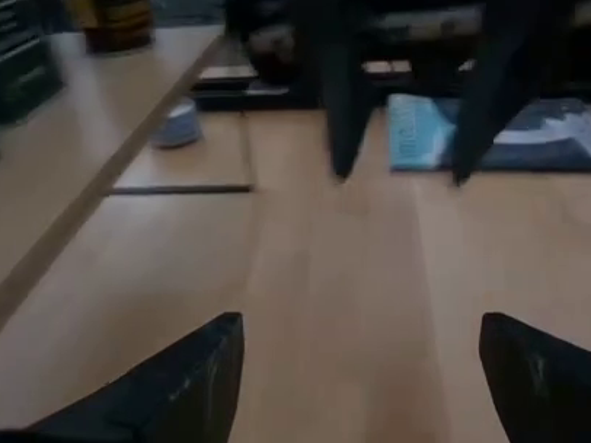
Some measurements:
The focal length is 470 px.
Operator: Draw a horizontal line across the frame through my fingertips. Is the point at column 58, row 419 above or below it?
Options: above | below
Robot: below
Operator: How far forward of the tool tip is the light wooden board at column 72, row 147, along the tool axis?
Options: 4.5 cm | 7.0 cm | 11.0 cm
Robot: 11.0 cm
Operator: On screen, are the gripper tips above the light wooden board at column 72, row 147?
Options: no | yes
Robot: no
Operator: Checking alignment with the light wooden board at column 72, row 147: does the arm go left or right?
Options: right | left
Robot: left
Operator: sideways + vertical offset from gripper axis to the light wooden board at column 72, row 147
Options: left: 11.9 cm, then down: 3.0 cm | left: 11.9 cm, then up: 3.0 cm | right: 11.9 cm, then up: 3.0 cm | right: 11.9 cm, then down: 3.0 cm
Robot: left: 11.9 cm, then up: 3.0 cm
